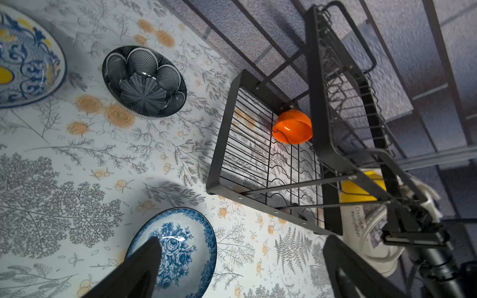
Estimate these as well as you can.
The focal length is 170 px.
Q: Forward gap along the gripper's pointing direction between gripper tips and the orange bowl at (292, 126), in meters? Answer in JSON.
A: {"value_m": 0.388}
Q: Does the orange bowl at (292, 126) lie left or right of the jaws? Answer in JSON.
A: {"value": "right"}
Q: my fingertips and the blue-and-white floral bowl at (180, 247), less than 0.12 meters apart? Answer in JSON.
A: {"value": false}
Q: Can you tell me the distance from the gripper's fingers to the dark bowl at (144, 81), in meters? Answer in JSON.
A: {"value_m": 0.302}
